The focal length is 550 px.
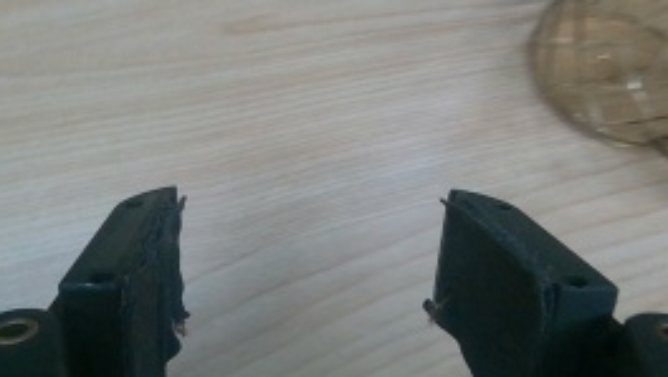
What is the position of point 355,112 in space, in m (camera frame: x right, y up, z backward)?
(0.007, 0.027, -0.204)

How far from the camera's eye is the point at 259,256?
0.561 feet

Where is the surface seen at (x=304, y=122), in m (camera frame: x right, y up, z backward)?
(-0.011, 0.023, -0.198)

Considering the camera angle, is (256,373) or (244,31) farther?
(244,31)

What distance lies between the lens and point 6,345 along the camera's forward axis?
0.204 ft

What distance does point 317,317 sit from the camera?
16.5 cm

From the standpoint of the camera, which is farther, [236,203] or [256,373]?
[236,203]

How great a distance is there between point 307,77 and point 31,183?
10.4cm

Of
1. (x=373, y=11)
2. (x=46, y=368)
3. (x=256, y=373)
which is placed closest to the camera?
(x=46, y=368)

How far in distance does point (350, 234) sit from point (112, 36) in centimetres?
11.7

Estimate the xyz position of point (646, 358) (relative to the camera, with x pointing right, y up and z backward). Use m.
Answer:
(0.036, -0.020, -0.068)

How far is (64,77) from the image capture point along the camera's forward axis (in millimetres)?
191

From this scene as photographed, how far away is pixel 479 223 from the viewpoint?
3.68 inches

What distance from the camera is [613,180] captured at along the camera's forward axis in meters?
0.208

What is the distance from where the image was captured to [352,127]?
200 mm

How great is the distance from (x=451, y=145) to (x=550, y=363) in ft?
0.434

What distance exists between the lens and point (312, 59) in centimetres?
21.3

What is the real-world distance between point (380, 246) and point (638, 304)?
0.083m

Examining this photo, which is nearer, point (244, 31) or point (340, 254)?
point (340, 254)

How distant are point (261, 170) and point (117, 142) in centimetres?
5.0

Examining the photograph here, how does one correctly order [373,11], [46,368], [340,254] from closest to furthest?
[46,368], [340,254], [373,11]

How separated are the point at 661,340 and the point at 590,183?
0.471ft

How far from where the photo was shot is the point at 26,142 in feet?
0.575
